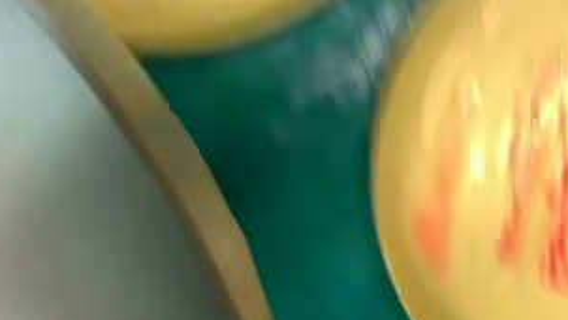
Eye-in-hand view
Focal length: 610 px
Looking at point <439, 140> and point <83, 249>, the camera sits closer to point <83, 249>.
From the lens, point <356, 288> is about 0.21 m away.
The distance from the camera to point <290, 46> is 0.21 m.
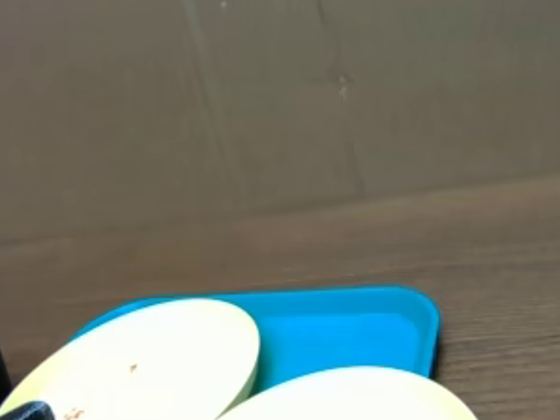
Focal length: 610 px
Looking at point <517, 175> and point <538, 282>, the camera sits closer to point <538, 282>.
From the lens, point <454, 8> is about 0.55 m away.
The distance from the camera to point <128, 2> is 0.65 m.
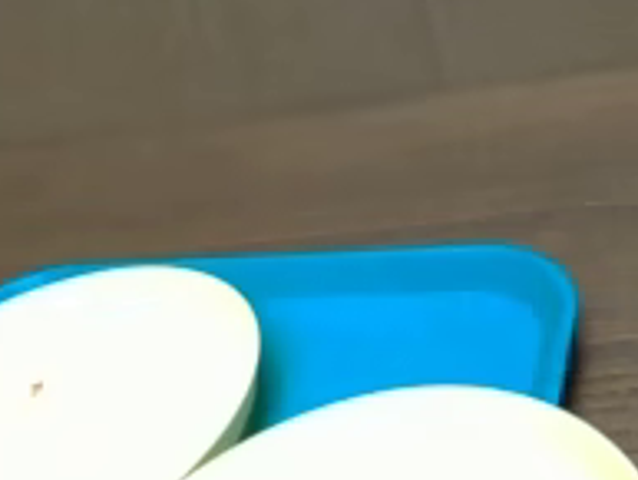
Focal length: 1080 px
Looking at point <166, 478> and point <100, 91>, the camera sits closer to point <166, 478>.
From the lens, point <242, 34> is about 0.67 m away.
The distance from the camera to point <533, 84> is 0.62 m.
